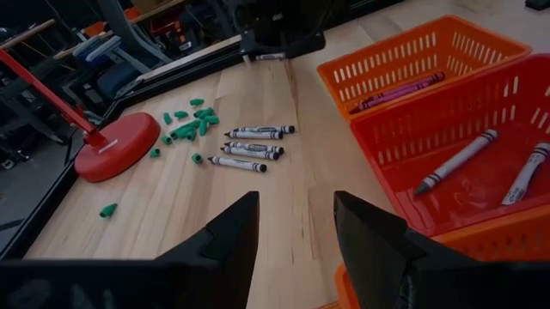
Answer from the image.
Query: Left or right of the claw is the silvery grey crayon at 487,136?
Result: Measured against the claw, the silvery grey crayon at 487,136 lies right.
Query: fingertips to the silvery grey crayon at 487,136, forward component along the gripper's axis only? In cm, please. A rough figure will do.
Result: Counting only the direction the gripper points, the silvery grey crayon at 487,136 is ahead of the jaw tips by 12 centimeters.
